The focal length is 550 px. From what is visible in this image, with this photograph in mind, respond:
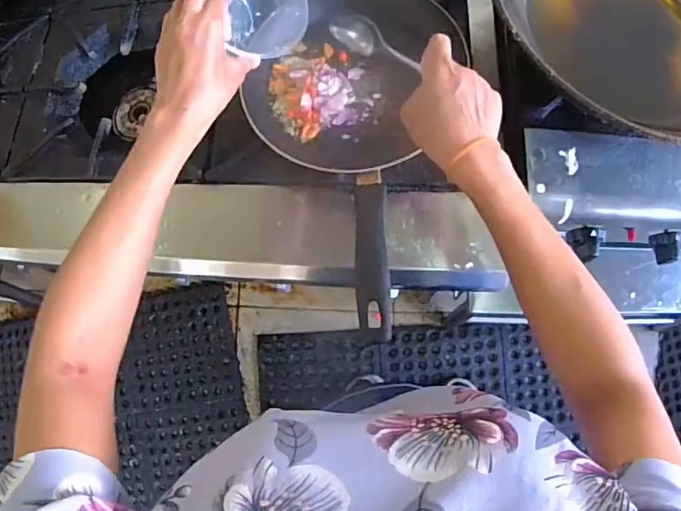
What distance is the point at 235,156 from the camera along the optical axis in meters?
0.606

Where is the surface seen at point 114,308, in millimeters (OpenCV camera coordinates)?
(-153, 37, 346)

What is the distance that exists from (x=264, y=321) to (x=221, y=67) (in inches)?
41.50

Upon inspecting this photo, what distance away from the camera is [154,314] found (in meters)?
1.419

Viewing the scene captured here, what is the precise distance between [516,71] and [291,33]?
27.9 centimetres

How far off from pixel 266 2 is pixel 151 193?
252 millimetres

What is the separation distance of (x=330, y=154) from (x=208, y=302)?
2.978 feet

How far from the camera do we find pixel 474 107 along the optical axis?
15.67 inches

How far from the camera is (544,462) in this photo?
232 millimetres

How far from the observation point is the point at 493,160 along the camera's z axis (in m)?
0.385

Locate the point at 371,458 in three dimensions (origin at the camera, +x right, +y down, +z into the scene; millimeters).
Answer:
(14, 96, 245)

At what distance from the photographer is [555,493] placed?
0.708 feet

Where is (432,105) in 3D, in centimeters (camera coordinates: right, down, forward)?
(7.0, -11.4, 40.0)

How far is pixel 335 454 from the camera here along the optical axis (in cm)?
24.7

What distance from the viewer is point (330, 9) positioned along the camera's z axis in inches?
24.50

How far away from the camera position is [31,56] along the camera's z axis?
2.270 ft
